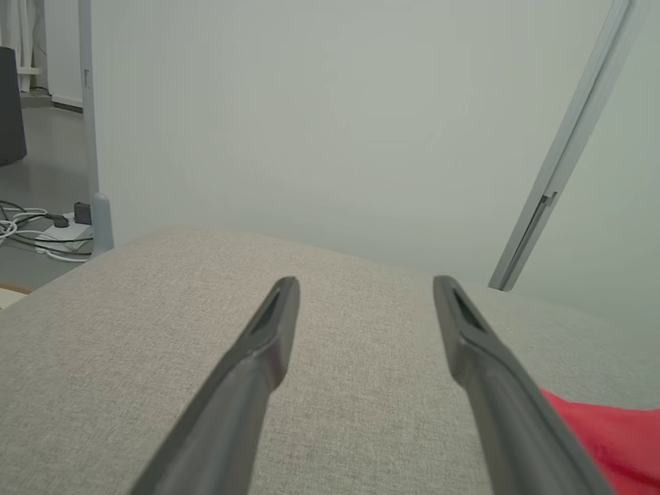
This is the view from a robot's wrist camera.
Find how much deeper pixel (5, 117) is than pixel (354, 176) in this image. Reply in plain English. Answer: In this image, pixel (5, 117) is behind pixel (354, 176) by roughly 32 cm.
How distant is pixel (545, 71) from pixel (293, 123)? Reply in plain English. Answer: In the real scene, pixel (293, 123) and pixel (545, 71) are separated by 51 cm, point to point.
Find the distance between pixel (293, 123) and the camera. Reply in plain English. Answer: Pixel (293, 123) sits 71 cm from the camera.
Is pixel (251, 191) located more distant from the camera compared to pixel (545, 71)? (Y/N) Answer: Y.
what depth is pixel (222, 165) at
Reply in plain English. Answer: The camera is separated from pixel (222, 165) by 77 cm.
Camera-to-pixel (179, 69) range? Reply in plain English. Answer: From the lens, pixel (179, 69) is about 69 cm away.
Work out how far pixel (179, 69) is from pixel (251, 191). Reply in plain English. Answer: The estimated distance from pixel (251, 191) to pixel (179, 69) is 28 cm.
